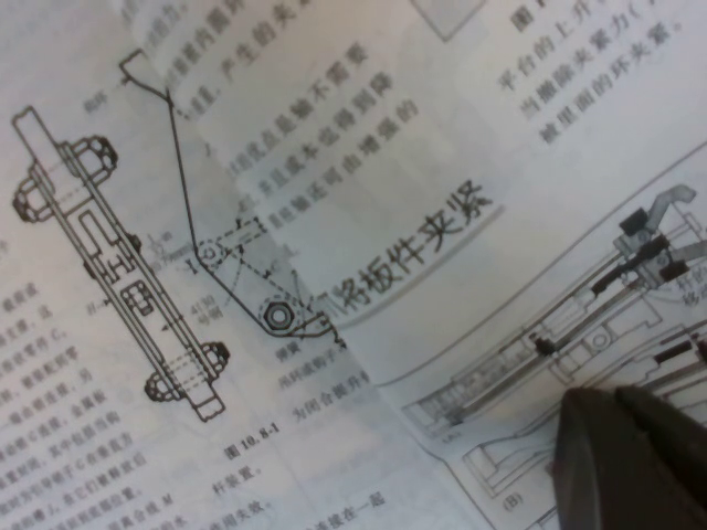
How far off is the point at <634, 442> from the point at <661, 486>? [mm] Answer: around 11 millimetres
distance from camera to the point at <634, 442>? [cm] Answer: around 9.1 centimetres
